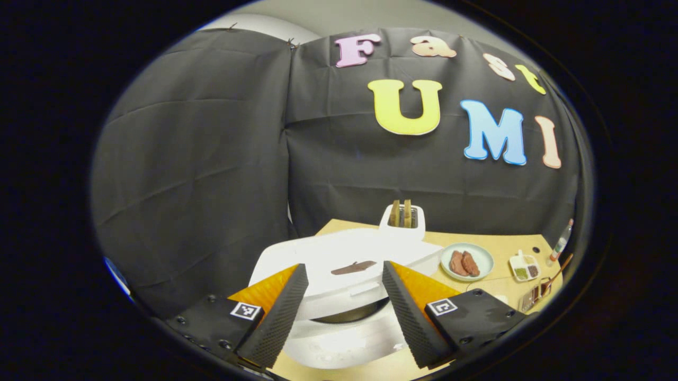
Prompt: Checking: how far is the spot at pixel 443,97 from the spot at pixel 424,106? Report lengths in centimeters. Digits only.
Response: 11.8

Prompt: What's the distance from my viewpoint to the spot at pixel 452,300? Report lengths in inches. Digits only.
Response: 2.4

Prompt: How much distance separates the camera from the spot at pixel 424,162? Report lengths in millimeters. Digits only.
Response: 652

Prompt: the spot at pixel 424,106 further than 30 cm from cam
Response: yes

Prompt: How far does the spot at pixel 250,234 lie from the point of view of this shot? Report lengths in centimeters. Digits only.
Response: 82.6

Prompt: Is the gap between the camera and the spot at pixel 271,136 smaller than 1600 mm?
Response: yes

